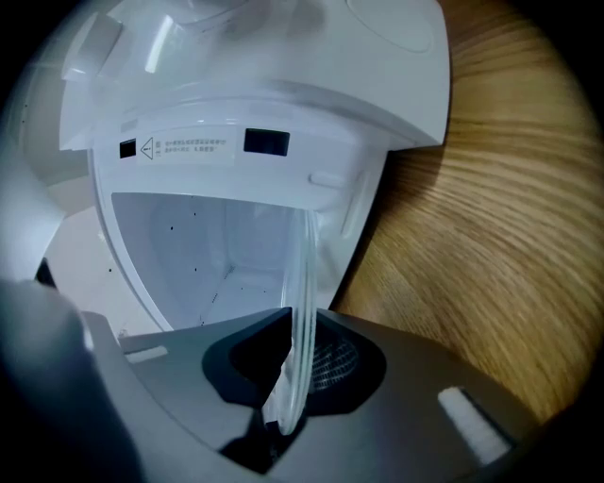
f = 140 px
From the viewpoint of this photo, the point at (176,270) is 0.18 metres away.
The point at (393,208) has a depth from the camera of 0.08 metres.
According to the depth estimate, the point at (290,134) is 0.07 metres from the camera.
